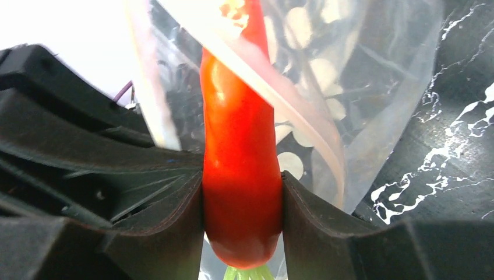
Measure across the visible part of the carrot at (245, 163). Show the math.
True size ≈ 3.3 cm
Edge pixels: (204, 165), (278, 163)
Apparent size = sqrt((278 - 204)^2 + (165 - 163)^2) = 74 px
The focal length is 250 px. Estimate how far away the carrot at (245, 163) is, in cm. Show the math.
Depth = focal length * true size / apparent size = 250 * 3.3 / 74 = 11.1 cm
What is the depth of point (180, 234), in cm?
8.5
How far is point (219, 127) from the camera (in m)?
0.101
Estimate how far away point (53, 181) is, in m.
0.105
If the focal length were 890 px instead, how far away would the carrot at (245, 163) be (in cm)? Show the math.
Depth = focal length * true size / apparent size = 890 * 3.3 / 74 = 39.7 cm
